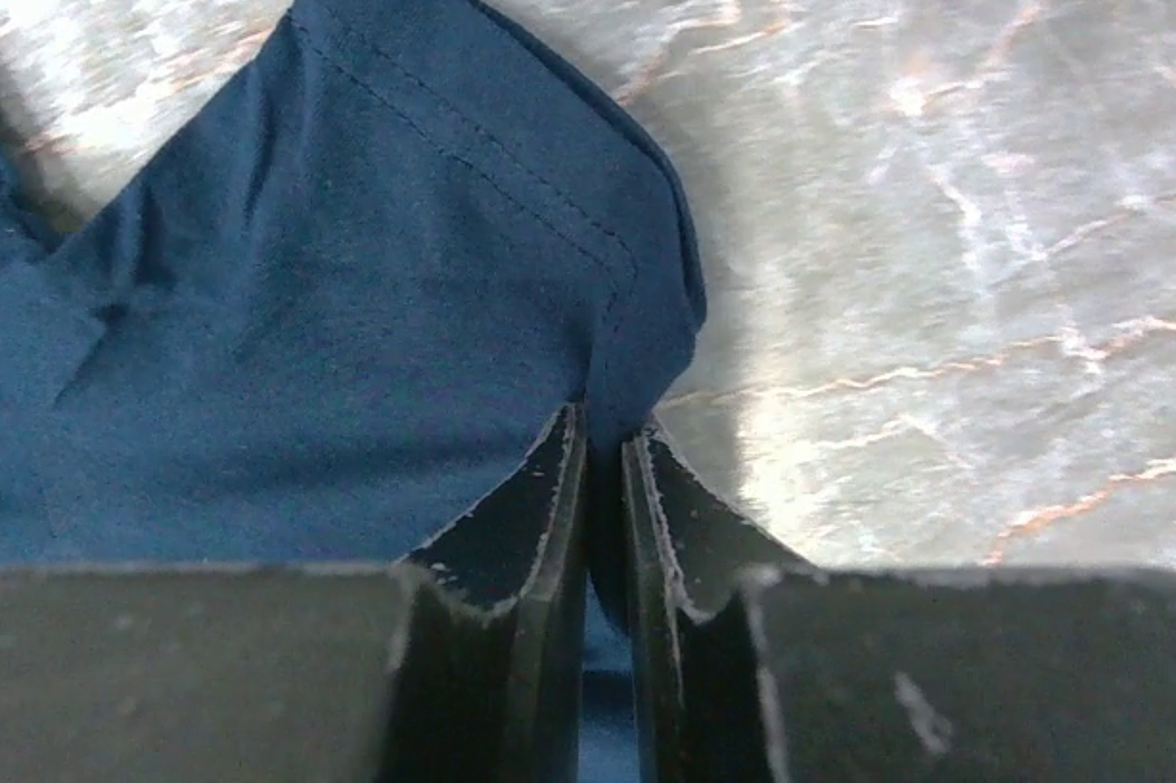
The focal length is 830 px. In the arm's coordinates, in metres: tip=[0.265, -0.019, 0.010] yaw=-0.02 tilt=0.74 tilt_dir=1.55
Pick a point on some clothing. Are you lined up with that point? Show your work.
Clothing: at (244, 376)
Where the gripper would land if it went straight down: (605, 416)
Gap right in the picture ≈ -0.065 m
Gap up in the picture ≈ 0.008 m
Picture right, in the arm's axes = (cos(yaw), sin(yaw)) = (cos(-0.02), sin(-0.02)) = (1.000, -0.020)
Picture up, in the arm's axes = (-sin(yaw), cos(yaw)) = (0.020, 1.000)
Move = gap right × picture right + gap up × picture up = -0.065 × (1.000, -0.020) + 0.008 × (0.020, 1.000) = (-0.065, 0.009) m
New position = tip + move = (0.265, -0.019) + (-0.065, 0.009) = (0.200, -0.010) m
Length of the move = √((-0.065)² + 0.009²) = 0.066 m
Lined up (within 0.02 m)? 0.066 ≥ 0.02, so no
